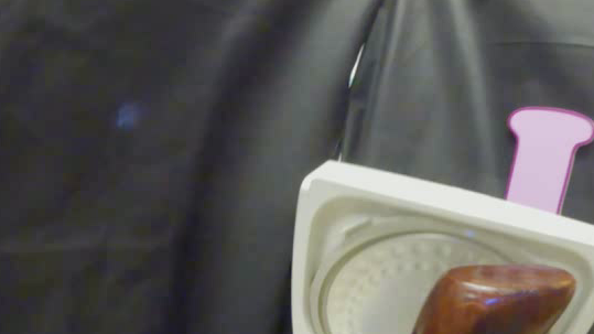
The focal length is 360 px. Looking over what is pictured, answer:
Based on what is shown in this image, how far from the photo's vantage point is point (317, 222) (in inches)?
10.01

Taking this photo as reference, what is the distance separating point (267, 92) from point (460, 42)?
37.0 cm

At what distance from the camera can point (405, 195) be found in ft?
0.708

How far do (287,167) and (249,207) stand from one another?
0.365ft

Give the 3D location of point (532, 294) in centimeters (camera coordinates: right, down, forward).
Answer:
(4.4, 2.8, 5.3)

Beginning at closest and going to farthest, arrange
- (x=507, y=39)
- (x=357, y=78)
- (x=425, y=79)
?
(x=507, y=39) < (x=425, y=79) < (x=357, y=78)

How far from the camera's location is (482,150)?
0.516 meters

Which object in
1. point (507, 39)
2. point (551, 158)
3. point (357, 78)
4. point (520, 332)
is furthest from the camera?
point (357, 78)

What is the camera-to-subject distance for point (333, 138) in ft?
2.367

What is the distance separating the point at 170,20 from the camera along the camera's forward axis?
49.1 cm

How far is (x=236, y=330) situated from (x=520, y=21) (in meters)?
0.851

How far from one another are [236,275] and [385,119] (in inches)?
16.82

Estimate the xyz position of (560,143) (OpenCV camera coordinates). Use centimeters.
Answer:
(37.9, -5.1, 41.7)

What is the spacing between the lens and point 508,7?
1.713ft

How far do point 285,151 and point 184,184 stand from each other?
20.2 centimetres

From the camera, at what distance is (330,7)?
688 millimetres

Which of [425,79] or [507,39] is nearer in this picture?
[507,39]

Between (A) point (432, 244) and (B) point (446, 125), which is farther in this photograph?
(B) point (446, 125)

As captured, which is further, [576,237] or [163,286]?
[163,286]

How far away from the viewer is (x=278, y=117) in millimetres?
655

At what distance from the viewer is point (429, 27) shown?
64.4 centimetres

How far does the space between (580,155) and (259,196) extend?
540 millimetres

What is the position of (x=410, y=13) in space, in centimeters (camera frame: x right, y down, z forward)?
(21.2, -38.5, 68.3)
